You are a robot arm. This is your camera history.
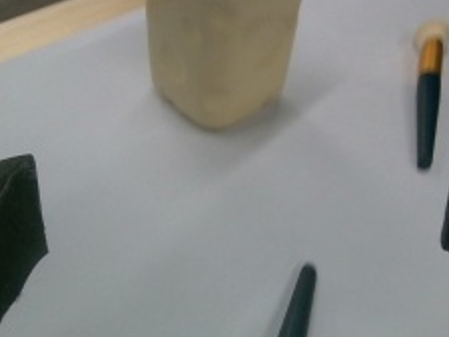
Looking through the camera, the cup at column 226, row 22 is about 237 mm away.
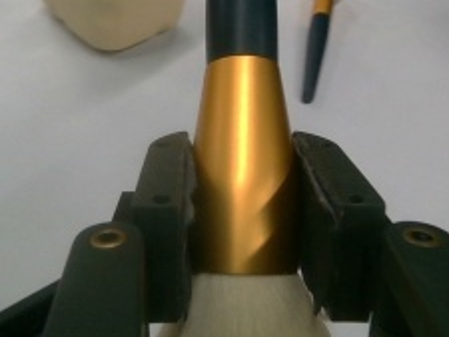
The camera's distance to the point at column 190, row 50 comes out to 311 mm.
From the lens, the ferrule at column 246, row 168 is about 77 mm away.
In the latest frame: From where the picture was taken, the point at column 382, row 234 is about 69 mm away.
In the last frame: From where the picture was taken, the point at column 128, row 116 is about 258 mm away.
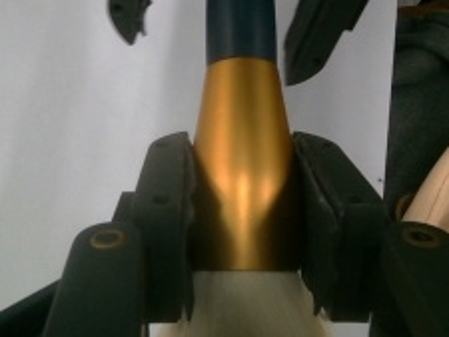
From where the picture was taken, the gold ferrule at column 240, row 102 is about 80 mm away.
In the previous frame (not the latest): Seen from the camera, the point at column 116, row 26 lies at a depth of 266 mm.
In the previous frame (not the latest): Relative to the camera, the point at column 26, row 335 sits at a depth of 63 mm.
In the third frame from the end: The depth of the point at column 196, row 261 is 236 mm.
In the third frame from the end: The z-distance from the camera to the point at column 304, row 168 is 288 mm.
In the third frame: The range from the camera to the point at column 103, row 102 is 185 mm.
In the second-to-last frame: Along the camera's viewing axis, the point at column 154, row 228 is 67 mm out.
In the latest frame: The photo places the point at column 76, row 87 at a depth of 184 mm.
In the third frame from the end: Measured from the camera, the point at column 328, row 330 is 218 mm away.
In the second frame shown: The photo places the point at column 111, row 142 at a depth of 243 mm.
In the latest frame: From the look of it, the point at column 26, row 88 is 178 mm from the camera.
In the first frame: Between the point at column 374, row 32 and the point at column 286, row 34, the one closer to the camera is the point at column 286, row 34.
